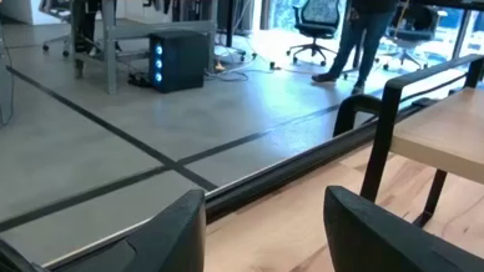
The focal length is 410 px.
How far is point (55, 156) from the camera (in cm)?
231.0
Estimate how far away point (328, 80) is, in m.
4.151
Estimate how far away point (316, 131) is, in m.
2.931
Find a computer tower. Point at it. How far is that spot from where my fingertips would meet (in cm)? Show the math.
Where the fingertips would meet: at (263, 205), depth ~ 11.0 cm
Computer tower: at (179, 48), depth ~ 335.6 cm
Forward = object depth - fingertip depth = 335.6 - 11.0 = 324.6 cm
Right of the fingertips ~ -40.0 cm
Down from the fingertips ~ -74.0 cm
Straight-line distance = sqrt(forward**2 + right**2 + down**2) = sqrt(324.6**2 + (-40.0)**2 + (-74.0)**2) = 335.3 cm
